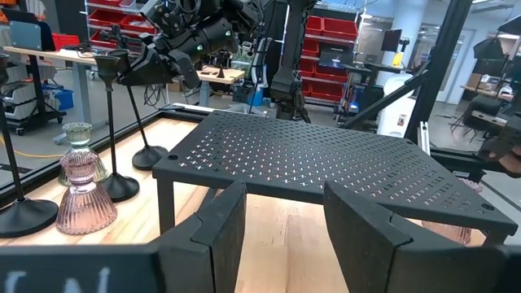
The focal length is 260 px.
What is the forward (approach-axis) distance from the jaw tips to the black stemmed holder at x=29, y=215? A rough figure will do.
=> 7 inches
I want to know the distance between the gripper fingertips and the large black perforated tray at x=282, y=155. A rough figure will do.
=> 7 inches
What translation, sideways and vertical only, points the jaws at the black stemmed holder at x=29, y=215? A rough figure will do.
=> left: 12 inches / down: 5 inches
